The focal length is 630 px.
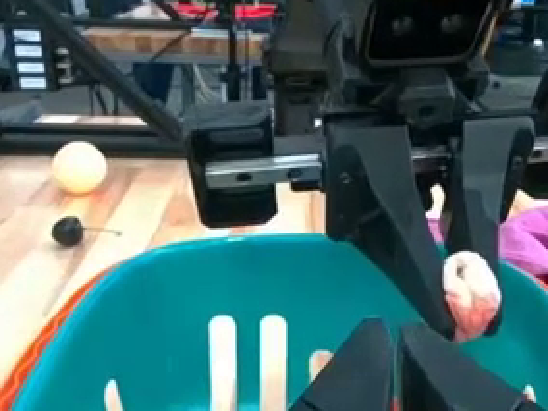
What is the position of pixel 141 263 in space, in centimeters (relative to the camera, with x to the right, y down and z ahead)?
(-6.3, 2.8, 31.2)

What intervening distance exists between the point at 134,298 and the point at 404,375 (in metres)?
0.236

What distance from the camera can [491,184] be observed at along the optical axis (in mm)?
225

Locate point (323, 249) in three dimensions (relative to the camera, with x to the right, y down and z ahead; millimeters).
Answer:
(25, 22, 315)

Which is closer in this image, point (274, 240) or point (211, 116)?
point (211, 116)

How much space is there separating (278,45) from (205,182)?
47.4cm

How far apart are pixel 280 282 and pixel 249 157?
0.089 meters

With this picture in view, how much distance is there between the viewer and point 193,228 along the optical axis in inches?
22.89

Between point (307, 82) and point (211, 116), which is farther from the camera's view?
point (307, 82)

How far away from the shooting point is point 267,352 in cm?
33.0

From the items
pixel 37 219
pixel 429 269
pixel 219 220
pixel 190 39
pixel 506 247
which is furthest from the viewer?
pixel 190 39

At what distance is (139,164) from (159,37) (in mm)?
1117

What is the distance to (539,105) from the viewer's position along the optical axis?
0.256m

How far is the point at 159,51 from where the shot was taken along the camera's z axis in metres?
1.773

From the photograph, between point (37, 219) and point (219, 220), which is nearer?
point (219, 220)

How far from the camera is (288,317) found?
12.90 inches

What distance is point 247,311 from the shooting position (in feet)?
1.071

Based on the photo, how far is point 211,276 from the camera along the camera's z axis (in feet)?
1.051

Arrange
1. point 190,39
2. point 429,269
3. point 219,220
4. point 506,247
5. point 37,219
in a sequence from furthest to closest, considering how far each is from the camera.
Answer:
point 190,39 → point 37,219 → point 506,247 → point 219,220 → point 429,269

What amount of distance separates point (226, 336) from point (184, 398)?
4.2cm

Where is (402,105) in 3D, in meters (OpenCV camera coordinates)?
(0.050, -0.039, 0.245)

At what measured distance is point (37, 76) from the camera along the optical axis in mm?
1876

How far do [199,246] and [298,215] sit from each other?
0.996ft
